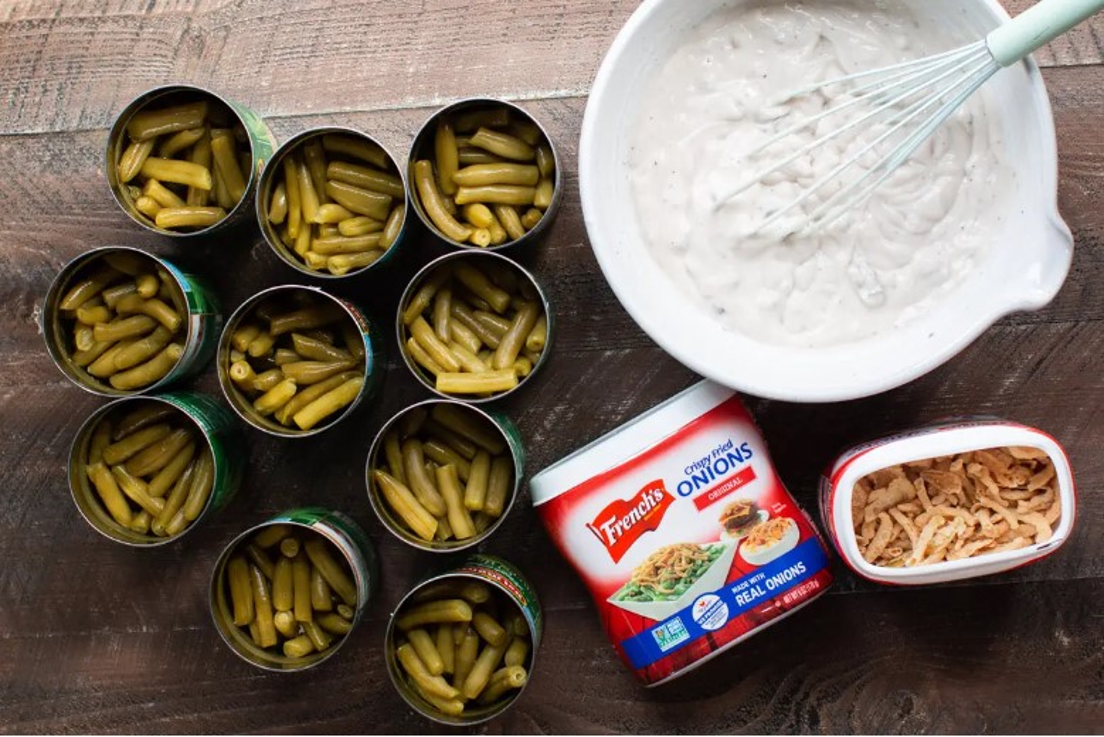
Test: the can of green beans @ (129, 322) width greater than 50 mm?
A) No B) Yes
B

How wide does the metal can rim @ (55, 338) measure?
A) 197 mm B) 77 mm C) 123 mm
B

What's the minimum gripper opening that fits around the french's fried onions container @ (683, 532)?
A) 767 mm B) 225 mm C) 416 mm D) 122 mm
D

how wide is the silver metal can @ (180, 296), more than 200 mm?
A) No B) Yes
A

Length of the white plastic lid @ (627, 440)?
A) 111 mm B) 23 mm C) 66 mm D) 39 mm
A

